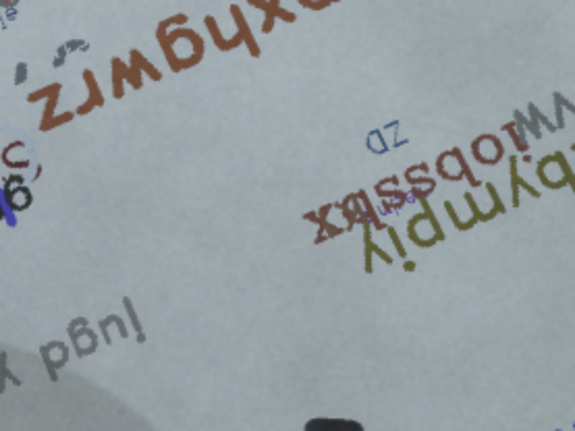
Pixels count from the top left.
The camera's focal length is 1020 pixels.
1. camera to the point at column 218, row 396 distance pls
21.2 cm
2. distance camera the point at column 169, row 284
21.6 cm
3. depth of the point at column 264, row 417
21.2 cm
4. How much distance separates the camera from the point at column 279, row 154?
22.1 cm
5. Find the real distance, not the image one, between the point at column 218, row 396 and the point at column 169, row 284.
2.5 cm
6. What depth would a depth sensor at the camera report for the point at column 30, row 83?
22.3 cm
